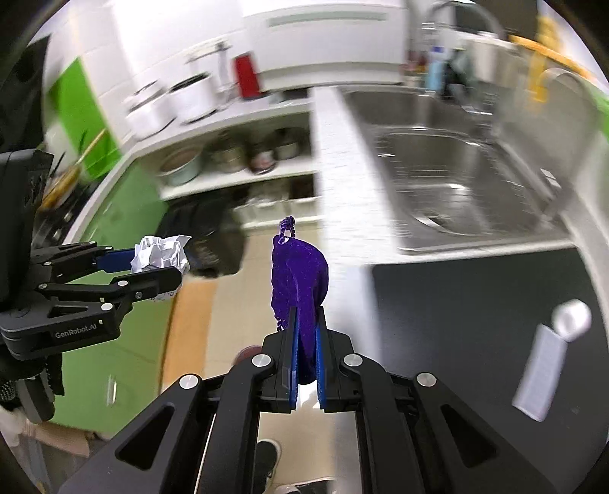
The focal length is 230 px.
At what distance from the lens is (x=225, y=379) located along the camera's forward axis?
0.221 ft

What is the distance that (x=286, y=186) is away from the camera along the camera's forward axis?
1316 millimetres

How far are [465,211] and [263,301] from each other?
38.93 inches

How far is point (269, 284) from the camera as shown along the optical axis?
4.022 feet

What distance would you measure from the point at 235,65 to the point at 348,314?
3.533ft

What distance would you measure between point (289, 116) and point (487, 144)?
38.52 inches

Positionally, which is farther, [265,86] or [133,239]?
[133,239]

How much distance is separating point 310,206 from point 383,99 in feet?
2.361

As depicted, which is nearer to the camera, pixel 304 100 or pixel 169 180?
pixel 304 100

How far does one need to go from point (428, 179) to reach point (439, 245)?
0.356 metres

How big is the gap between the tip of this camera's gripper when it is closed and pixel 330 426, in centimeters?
11.9

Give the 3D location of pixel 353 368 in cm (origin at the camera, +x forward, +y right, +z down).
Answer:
(7.5, 1.6, 3.9)

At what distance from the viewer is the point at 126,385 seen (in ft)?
2.271

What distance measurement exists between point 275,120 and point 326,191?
100.3 centimetres

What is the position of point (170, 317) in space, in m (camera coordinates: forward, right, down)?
(1.159, -0.793, 0.343)

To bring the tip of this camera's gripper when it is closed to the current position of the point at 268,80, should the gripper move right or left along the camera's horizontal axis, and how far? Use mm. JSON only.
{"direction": "left", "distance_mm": 149}

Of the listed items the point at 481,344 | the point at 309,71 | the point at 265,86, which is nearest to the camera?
the point at 481,344

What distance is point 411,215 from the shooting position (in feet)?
0.980

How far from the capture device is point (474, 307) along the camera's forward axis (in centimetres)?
20.3

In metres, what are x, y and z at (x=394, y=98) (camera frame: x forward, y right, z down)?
(0.671, 0.323, -0.591)

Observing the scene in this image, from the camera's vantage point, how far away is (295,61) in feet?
1.985

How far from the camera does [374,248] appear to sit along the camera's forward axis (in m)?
0.266

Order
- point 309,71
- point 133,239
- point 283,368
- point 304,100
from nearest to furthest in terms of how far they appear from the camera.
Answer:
point 283,368 → point 309,71 → point 304,100 → point 133,239

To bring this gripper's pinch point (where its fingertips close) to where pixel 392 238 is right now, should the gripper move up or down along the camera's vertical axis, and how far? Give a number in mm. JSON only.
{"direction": "up", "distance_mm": 60}

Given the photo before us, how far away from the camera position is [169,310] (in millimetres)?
1156

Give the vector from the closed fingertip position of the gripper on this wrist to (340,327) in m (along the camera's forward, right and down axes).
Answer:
(0.089, 0.031, 0.031)
